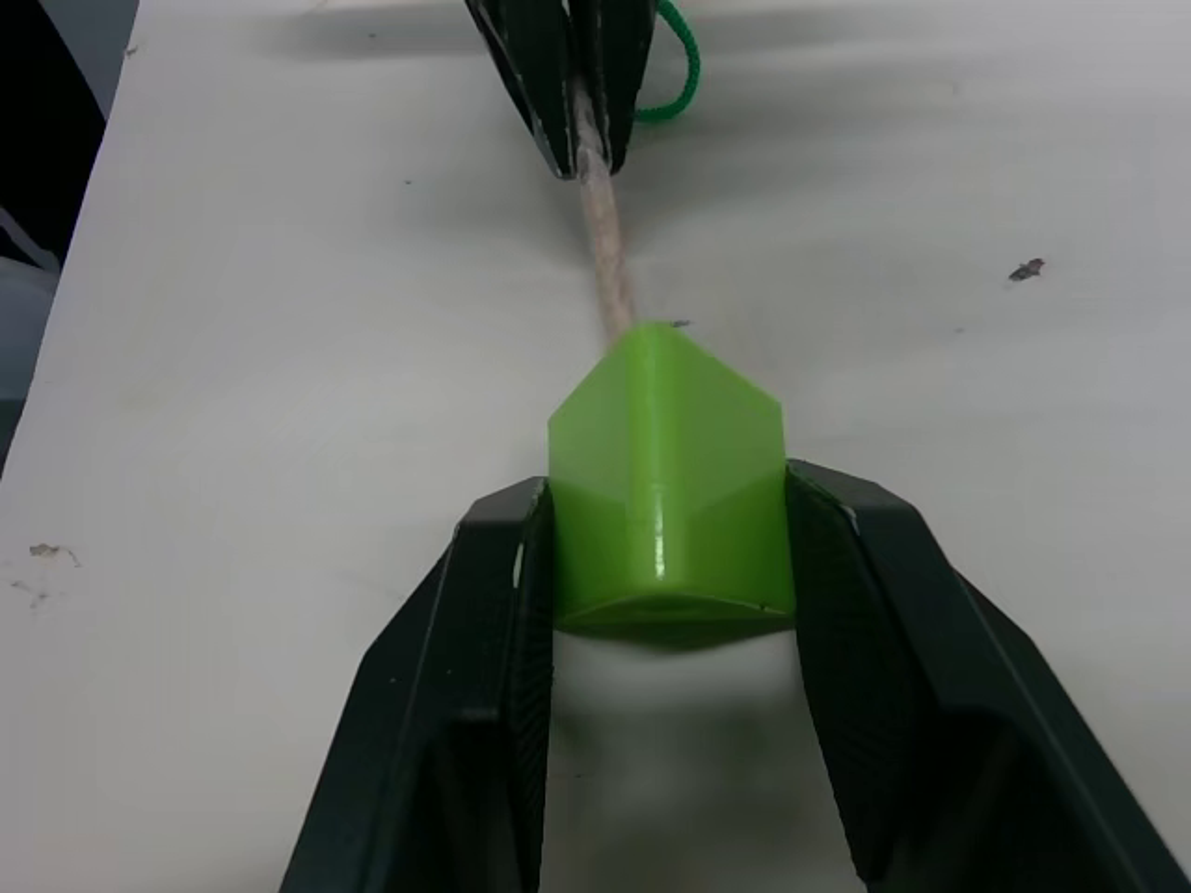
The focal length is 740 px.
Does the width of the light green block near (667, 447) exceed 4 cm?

no

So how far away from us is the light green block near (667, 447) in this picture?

It's roughly 7.7 cm from the lens.

